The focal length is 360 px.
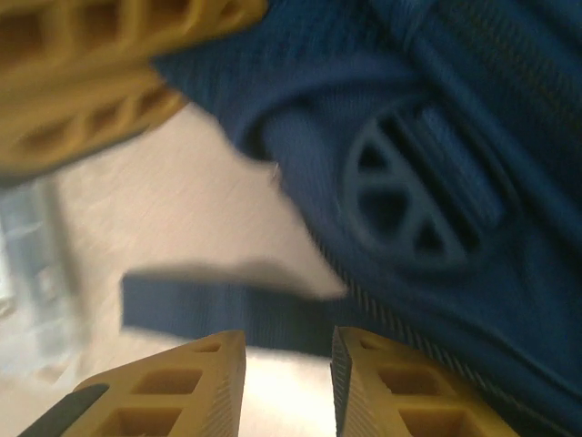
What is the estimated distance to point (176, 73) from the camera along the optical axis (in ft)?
0.239

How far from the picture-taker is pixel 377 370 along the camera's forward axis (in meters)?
0.070

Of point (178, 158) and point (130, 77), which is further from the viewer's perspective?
point (178, 158)

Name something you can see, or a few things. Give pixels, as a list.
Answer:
- round navy emblem (409,205)

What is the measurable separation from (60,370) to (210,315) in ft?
0.289

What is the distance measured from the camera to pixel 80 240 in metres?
0.174

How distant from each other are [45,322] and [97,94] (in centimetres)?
14.6

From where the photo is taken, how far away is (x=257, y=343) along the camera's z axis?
142 mm

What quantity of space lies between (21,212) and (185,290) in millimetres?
93

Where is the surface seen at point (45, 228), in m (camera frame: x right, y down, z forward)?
(-0.120, 0.006, 0.175)

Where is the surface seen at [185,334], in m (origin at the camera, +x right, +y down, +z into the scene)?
(-0.044, 0.051, 0.153)

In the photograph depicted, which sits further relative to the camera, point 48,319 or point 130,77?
point 48,319

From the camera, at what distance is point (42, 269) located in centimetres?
16.9

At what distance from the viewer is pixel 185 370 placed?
0.235ft

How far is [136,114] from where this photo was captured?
78 mm

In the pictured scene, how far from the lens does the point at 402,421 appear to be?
2.15 inches

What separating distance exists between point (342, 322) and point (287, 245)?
0.117 feet
